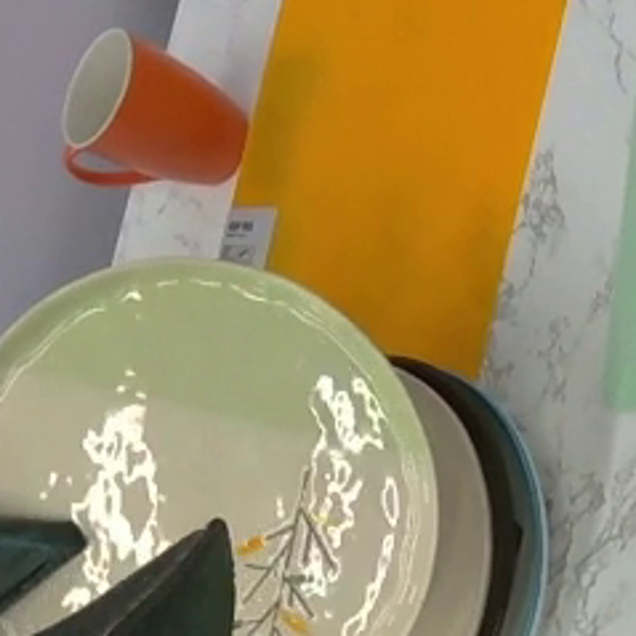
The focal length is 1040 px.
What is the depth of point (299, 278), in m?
0.640
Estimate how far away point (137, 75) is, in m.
0.651
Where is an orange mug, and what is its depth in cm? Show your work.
Pixel: (142, 113)
Opposite edges: (65, 107), (238, 107)
Apparent size = 238 − 65 = 173 px
True size ≈ 11.4 cm
Depth = focal length × true size ÷ apparent size = 1040 × 11.4 ÷ 173 = 68.5 cm
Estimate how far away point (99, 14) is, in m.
0.855
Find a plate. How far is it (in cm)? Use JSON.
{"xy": [171, 395], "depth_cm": 43.6}
